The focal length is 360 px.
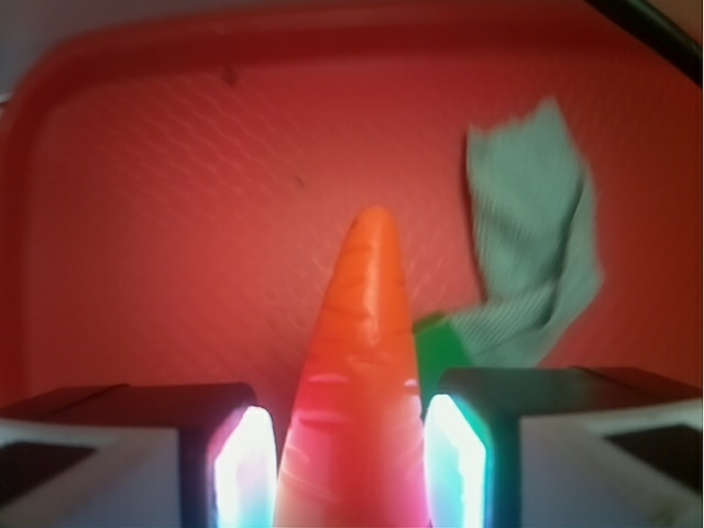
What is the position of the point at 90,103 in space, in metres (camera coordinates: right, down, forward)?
(-0.121, -0.082, 0.170)

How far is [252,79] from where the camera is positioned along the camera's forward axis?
0.17 m

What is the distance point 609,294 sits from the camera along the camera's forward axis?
0.16 m

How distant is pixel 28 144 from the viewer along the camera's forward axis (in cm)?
16.6

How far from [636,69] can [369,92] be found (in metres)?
0.14

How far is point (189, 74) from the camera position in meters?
0.17

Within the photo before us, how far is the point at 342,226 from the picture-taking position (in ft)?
0.54

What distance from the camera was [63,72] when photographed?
0.17m

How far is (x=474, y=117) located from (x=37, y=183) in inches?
8.35

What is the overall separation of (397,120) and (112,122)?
0.14 metres

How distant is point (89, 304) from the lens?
0.16 metres

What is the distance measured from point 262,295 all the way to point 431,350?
7.6 cm

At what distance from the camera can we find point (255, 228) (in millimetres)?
163

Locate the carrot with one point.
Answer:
[361, 363]

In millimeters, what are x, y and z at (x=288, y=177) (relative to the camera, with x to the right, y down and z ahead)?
(-21, -42, 165)
